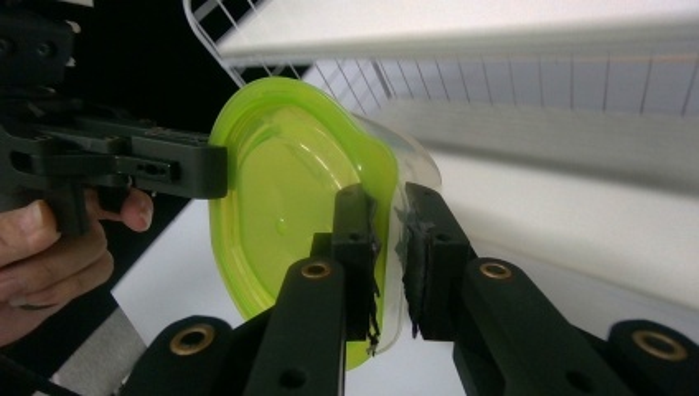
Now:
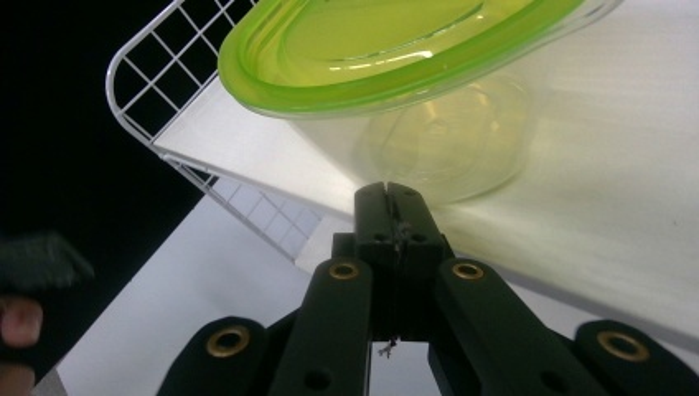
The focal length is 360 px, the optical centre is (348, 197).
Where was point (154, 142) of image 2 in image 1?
[219, 49]
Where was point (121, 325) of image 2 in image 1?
[167, 255]
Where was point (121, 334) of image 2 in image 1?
[167, 261]
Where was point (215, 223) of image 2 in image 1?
hidden
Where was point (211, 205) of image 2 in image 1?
hidden
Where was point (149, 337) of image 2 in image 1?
[193, 260]
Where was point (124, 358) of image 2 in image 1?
[171, 279]
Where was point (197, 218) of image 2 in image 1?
hidden
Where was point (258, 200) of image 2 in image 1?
hidden
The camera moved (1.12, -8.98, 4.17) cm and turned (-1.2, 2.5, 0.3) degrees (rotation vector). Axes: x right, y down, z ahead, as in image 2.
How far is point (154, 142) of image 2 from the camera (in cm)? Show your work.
In image 1: (219, 49)
Lens distortion: small
With the camera's turn undone = (219, 49) rotated by (1.2, -2.5, -0.3) degrees = (199, 38)
Disparity in y = 38 - 142 = -104 px
Pixels from centre = 38 - 197 = -159 px
Depth = (focal length × move down - pixels from centre × move ahead) / disparity = (360 × (-8.98) - (-159) × 4.17) / (-104) = (-3232.8 - (-663.03)) / (-104) = -2569.77 / (-104) = 24.7 cm
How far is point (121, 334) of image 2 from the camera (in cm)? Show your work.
In image 1: (167, 261)
Lens distortion: small
With the camera's turn undone = (167, 261) rotated by (1.2, -2.5, -0.3) degrees = (148, 256)
Disparity in y = 256 - 334 = -78 px
Pixels from centre = 256 - 197 = 59 px
Depth = (focal length × move down - pixels from centre × move ahead) / disparity = (360 × (-8.98) - 59 × 4.17) / (-78) = (-3232.8 - 246.03) / (-78) = -3478.83 / (-78) = 44.6 cm
